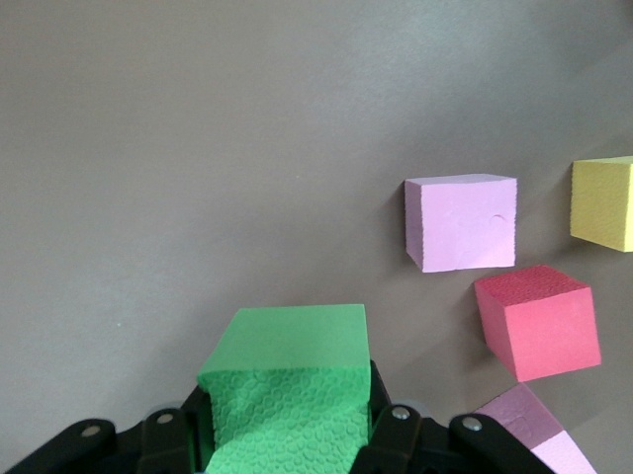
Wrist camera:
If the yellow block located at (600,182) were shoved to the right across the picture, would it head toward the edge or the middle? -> the edge
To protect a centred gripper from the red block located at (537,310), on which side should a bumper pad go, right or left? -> right
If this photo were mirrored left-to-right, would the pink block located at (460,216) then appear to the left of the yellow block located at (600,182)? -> no
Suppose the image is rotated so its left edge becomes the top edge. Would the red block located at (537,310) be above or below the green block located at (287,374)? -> below
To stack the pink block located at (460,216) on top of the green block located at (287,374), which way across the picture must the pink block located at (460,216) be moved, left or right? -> left
